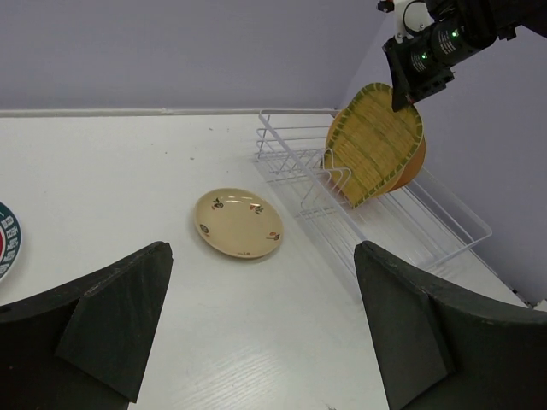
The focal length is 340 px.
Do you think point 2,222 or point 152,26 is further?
point 152,26

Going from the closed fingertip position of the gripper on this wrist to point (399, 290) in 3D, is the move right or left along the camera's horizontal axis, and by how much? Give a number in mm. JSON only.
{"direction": "right", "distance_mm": 42}

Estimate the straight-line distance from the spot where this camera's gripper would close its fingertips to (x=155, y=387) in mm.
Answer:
294

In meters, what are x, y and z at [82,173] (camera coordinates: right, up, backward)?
(-0.302, 0.057, -0.518)

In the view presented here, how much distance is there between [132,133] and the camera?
628 mm

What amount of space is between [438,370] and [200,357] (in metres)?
0.367

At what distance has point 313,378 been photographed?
0.419 metres

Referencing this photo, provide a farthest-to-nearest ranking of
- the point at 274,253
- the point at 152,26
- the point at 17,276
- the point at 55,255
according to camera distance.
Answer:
the point at 152,26, the point at 274,253, the point at 55,255, the point at 17,276

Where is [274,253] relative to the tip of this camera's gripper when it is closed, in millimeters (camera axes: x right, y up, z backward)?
(4, -54, -394)

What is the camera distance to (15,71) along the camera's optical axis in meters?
0.544

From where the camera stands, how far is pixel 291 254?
1.820 ft

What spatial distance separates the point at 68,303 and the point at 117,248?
0.406 metres

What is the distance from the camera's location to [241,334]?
0.428m

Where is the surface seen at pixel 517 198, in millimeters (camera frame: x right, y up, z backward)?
(521, 25, -714)

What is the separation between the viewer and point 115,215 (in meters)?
0.487

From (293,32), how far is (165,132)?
38.2cm

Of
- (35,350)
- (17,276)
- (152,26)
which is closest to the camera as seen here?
(35,350)

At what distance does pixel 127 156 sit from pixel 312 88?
57.1cm

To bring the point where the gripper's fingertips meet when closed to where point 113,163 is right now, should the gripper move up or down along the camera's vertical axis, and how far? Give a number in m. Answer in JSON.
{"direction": "up", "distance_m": 0.094}

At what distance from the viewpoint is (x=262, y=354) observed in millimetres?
419

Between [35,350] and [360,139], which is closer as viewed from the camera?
[35,350]

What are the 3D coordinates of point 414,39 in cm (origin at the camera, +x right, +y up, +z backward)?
(18.9, 23.1, -45.0)

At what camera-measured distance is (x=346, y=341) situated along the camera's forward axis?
47.5 centimetres

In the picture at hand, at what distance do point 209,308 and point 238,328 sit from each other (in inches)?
1.80

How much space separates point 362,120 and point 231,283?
384 mm

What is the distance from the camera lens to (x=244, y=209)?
23.06 inches

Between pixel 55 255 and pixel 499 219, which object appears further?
pixel 499 219
